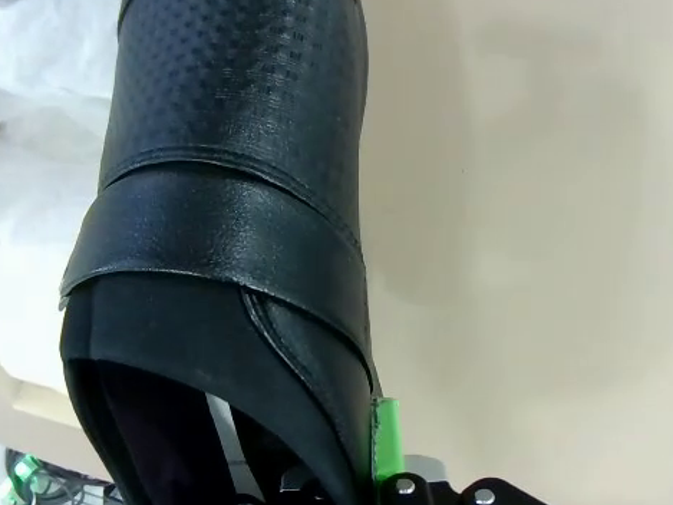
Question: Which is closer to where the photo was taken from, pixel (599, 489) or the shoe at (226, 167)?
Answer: shoe at (226, 167)

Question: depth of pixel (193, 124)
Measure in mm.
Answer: 101

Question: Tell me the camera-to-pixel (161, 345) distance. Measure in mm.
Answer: 81

